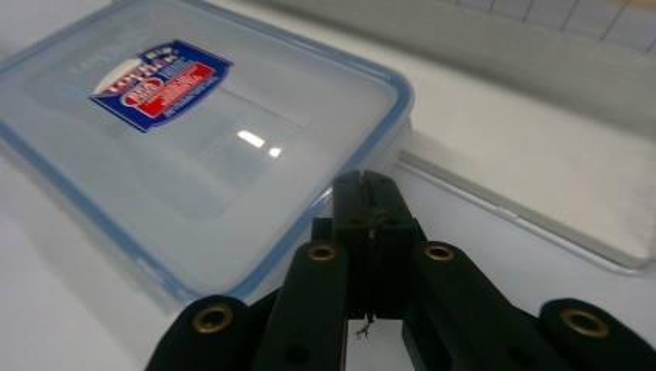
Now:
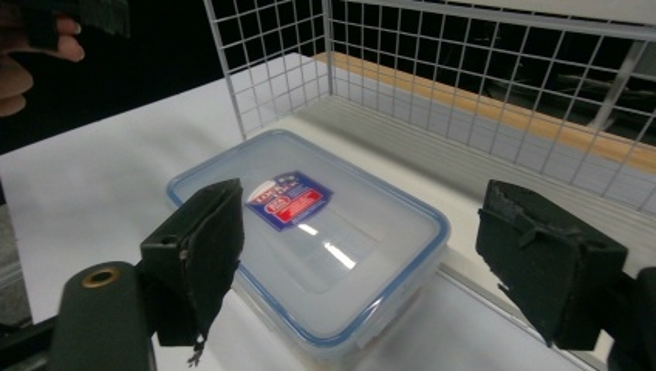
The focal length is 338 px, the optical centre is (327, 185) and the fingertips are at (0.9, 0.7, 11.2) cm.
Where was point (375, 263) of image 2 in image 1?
[298, 160]
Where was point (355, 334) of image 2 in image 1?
[271, 277]
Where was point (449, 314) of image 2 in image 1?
[420, 214]
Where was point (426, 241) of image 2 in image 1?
[377, 118]
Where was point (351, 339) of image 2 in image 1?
[265, 285]
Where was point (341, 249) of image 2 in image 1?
[243, 147]
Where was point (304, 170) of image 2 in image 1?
[186, 38]
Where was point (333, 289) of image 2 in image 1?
[232, 209]
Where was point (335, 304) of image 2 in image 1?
[237, 234]
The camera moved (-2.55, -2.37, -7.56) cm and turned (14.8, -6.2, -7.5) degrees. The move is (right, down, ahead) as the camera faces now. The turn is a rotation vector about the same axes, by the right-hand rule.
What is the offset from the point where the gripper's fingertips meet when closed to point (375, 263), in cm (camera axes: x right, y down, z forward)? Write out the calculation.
Same point in image 1: (298, 160)
Lens distortion: small
Corrected for the turn = (298, 160) rotated by (-14.8, 6.2, 7.5) degrees = (332, 247)
Disparity in x = 332 - 375 = -43 px
Pixels from centre = 332 - 327 = 5 px
Depth = (focal length · move right - pixels from centre · move ahead) / disparity = (338 · (-2.55) - 5 · (-7.56)) / (-43) = (-861.9 - (-37.8)) / (-43) = -824.1 / (-43) = 19.2 cm
Right of the camera = (x - centre x) · depth / focal length = (375 - 327) · 19.2 / 338 = 2.7 cm
Down from the camera = (y - centre y) · depth / focal length = (263 - 185) · 19.2 / 338 = 4.4 cm
From the fingertips = (right, down, depth) - fingertips = (2.7, 4.4, 19.2) - (0.9, 0.7, 11.2) = (1.8, 3.7, 8.0) cm
Between the fingers? no
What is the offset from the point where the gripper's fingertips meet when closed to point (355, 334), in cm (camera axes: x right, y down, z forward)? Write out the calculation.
Same point in image 1: (271, 277)
Lens distortion: small
Corrected for the turn = (271, 277) rotated by (-14.8, 6.2, 7.5) degrees = (285, 371)
Disparity in x = 285 - 355 = -70 px
Pixels from centre = 285 - 327 = -42 px
Depth = (focal length · move right - pixels from centre · move ahead) / disparity = (338 · (-2.55) - (-42) · (-7.56)) / (-70) = (-861.9 - 317.52) / (-70) = -1179.42 / (-70) = 16.8 cm
Right of the camera = (x - centre x) · depth / focal length = (355 - 327) · 16.8 / 338 = 1.4 cm
Down from the camera = (y - centre y) · depth / focal length = (334 - 185) · 16.8 / 338 = 7.4 cm
From the fingertips = (right, down, depth) - fingertips = (1.4, 7.4, 16.8) - (0.9, 0.7, 11.2) = (0.5, 6.7, 5.6) cm
Between the fingers? no
